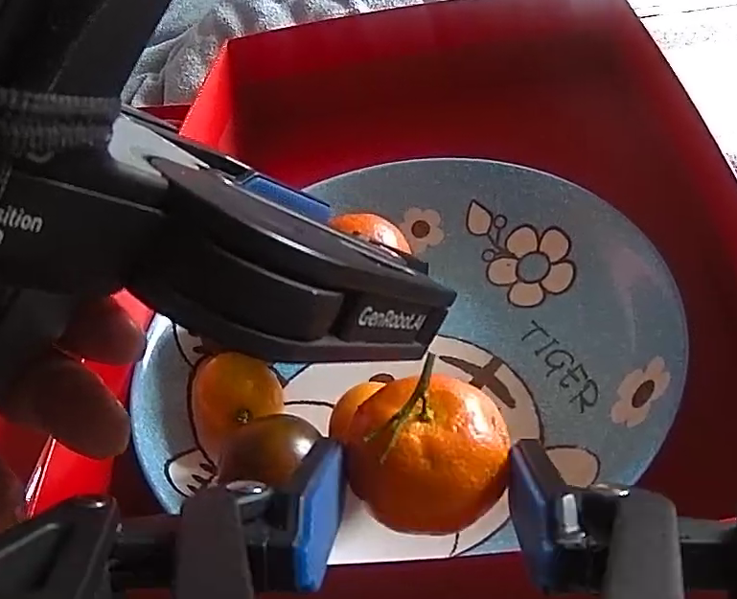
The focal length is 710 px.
(1) Using depth, how far is point (70, 375) from point (660, 524)?
[A] 0.99 m [B] 0.49 m [C] 0.12 m [D] 0.25 m
Solution: C
(2) What's the camera's distance to point (560, 377)?
[A] 0.13 m [B] 0.03 m [C] 0.06 m [D] 0.26 m
Solution: D
(3) Estimate the distance that separates point (453, 101) and point (168, 325).
[A] 0.21 m [B] 0.13 m
Solution: A
(4) What depth would a depth sensor at the camera report for point (699, 554)?
[A] 0.09 m [B] 0.03 m [C] 0.05 m [D] 0.15 m
Solution: A
(5) depth check: point (664, 22) beyond point (660, 524)?
[A] No [B] Yes
Solution: B
(6) Along the viewing direction, how far away is point (453, 101)?
[A] 0.40 m [B] 0.77 m [C] 1.51 m [D] 0.20 m
Solution: A
(7) Depth reading at point (168, 325)?
[A] 0.16 m [B] 0.29 m
Solution: B
(8) Judging from the image, how far is point (560, 377) from point (664, 22)?
[A] 0.61 m [B] 0.31 m
Solution: A
